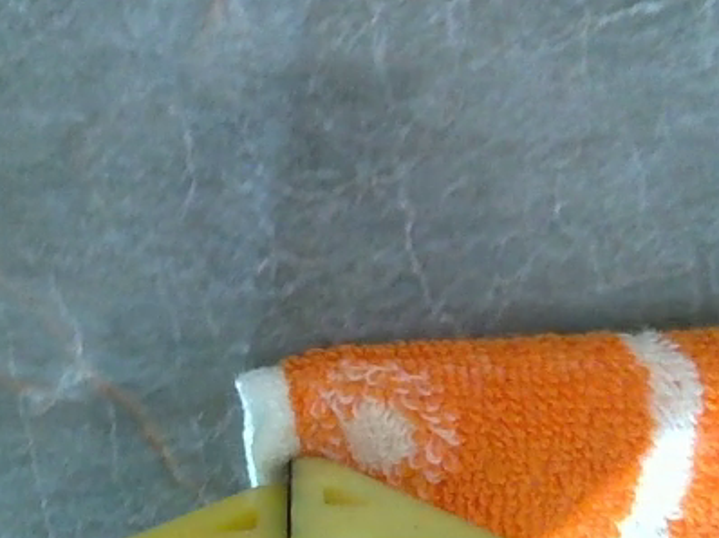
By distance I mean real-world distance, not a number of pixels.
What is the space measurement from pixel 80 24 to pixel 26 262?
0.032 m

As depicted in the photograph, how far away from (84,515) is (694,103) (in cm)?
9.8

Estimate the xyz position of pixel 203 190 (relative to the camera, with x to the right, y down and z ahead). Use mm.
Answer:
(-20, -10, 90)

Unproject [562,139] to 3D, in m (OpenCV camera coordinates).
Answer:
(0.026, -0.017, 0.094)

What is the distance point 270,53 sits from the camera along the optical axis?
88 millimetres

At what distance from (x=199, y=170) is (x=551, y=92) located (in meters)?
0.046

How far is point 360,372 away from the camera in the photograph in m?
0.093

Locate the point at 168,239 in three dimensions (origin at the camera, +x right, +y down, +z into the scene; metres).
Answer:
(-0.025, -0.004, 0.091)

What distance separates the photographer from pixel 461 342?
96mm

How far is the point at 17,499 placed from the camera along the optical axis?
0.095 metres

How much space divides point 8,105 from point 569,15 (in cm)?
7.3

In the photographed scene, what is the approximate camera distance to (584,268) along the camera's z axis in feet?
0.318

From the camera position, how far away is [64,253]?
0.090 meters

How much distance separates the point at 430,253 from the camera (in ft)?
0.310

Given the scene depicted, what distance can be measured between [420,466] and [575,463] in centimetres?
2.0

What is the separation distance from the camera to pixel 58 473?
0.095 m

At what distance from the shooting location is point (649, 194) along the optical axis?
0.096 metres
